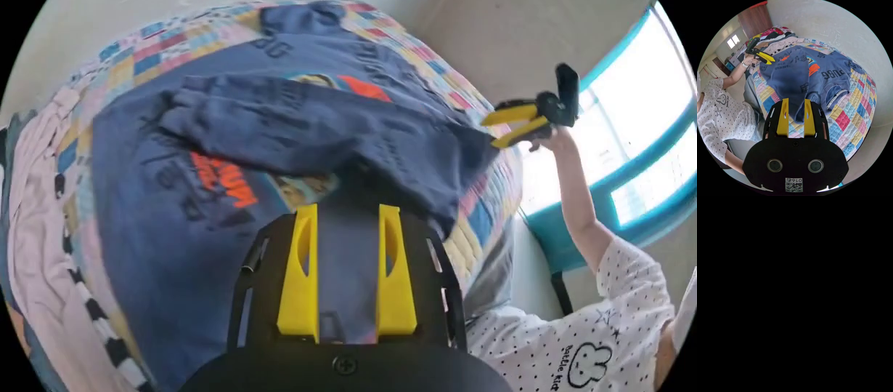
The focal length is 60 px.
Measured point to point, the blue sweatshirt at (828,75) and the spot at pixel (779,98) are 11.2 inches apart.
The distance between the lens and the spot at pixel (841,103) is 8.4 inches.
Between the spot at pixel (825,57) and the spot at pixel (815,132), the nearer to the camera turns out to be the spot at pixel (815,132).
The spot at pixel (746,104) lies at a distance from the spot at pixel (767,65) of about 15.1 inches.
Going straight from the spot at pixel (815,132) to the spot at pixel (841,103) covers 9.7 inches.
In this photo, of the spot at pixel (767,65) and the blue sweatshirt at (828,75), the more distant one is the spot at pixel (767,65).
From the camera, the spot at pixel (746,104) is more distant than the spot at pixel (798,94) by 6.4 inches.
